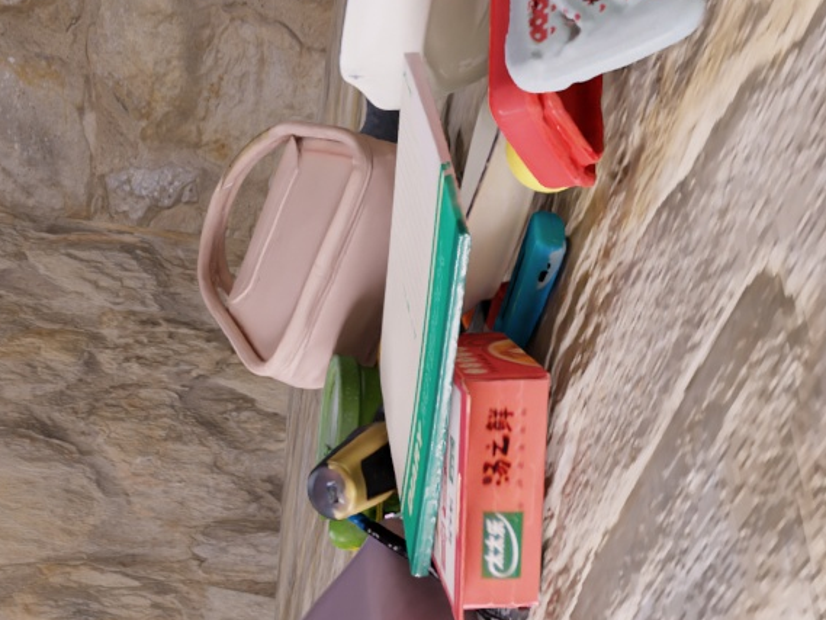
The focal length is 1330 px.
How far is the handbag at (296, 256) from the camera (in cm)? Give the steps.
Edge pixels: (299, 123), (299, 388)
Actual size ≈ 20.7 cm
Size in the image = 388 - 123 = 265 px
Depth = focal length · actual size / size in the image = 1330 · 20.7 / 265 = 103.9 cm
